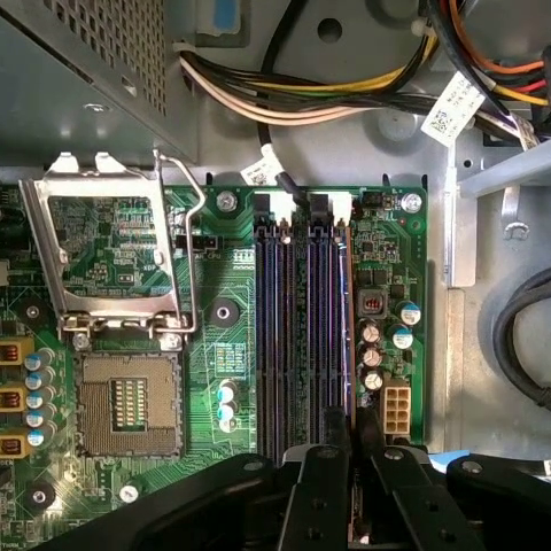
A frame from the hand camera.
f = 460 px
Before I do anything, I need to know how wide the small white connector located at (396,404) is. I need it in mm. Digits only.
11

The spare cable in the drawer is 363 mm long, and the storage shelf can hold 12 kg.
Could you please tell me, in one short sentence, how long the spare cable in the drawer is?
The spare cable in the drawer is 363 mm long.

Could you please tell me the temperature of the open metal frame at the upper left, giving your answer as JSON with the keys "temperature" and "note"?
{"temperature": null, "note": "The temperature cannot be told from the photo."}

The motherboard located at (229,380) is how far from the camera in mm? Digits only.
180

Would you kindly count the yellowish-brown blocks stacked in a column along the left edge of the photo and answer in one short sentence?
There are three yellowish-brown blocks along the left edge.

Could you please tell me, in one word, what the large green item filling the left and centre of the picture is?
Motherboard

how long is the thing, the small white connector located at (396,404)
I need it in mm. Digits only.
21

